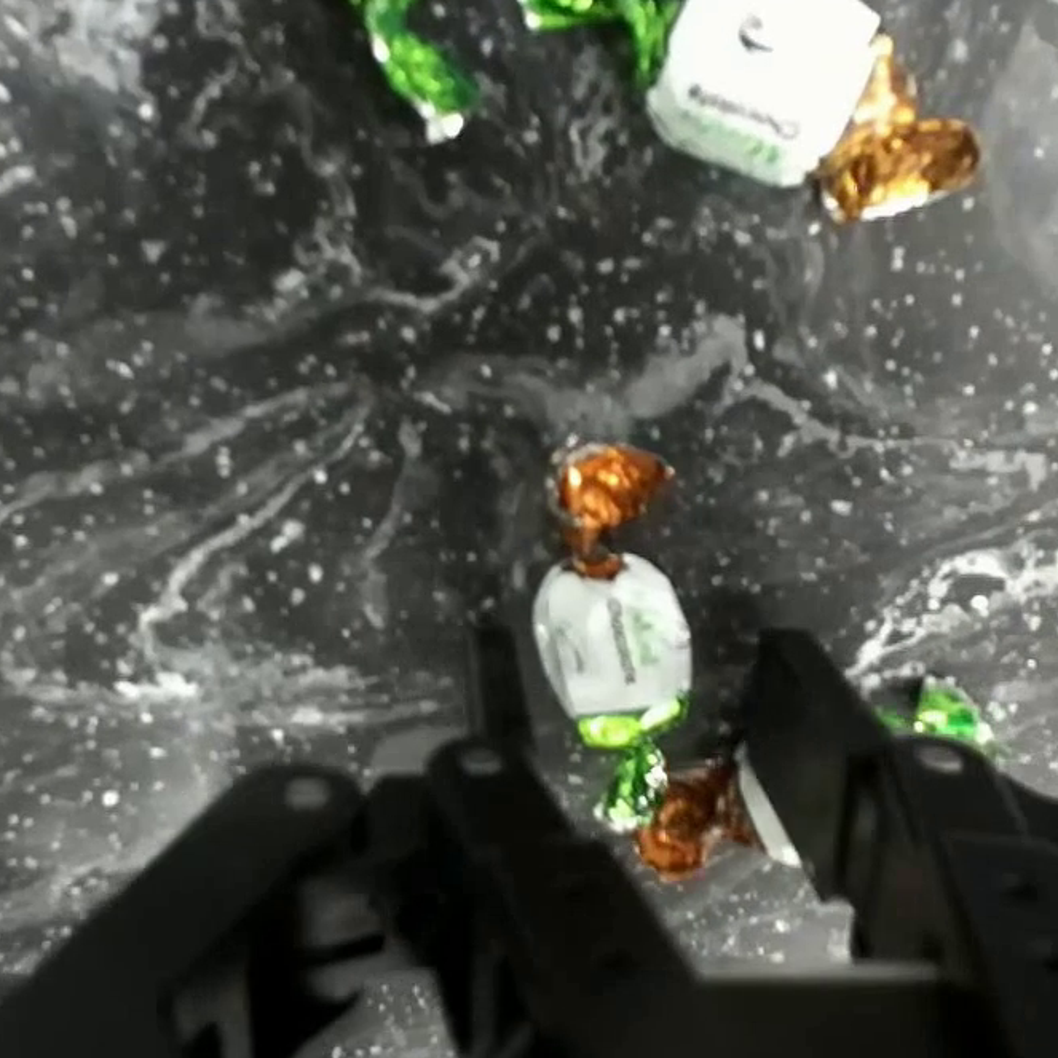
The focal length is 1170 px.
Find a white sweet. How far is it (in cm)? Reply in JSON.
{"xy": [607, 619], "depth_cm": 16.4}
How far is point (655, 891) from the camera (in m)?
0.200
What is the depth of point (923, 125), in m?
0.136
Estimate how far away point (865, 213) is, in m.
0.142
